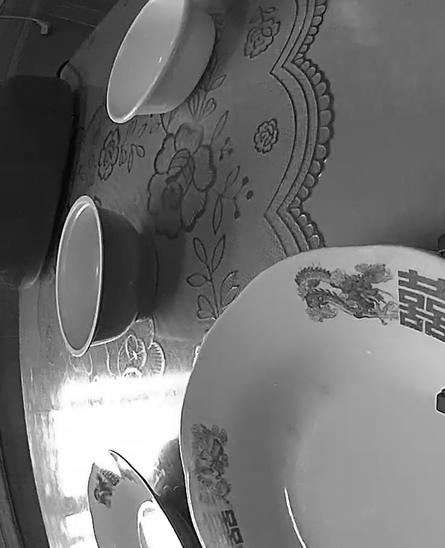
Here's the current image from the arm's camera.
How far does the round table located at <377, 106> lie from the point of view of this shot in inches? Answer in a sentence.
The camera is separated from the round table located at <377, 106> by 7.0 inches.
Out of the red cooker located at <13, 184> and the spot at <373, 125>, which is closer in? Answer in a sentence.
Looking at the red cooker located at <13, 184> and the spot at <373, 125>, what sits nearer the lens is the spot at <373, 125>.
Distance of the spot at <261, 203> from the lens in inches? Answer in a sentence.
Along the camera's viewing axis, the spot at <261, 203> is 9.3 inches out.
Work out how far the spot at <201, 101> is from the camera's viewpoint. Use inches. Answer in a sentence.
The spot at <201, 101> appears at a camera distance of 11.7 inches.
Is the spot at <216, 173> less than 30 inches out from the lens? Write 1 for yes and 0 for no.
1
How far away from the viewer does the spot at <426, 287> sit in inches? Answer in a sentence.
The camera is separated from the spot at <426, 287> by 4.5 inches.
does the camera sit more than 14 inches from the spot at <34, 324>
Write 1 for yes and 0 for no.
1
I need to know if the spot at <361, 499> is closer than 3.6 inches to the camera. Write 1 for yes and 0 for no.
0
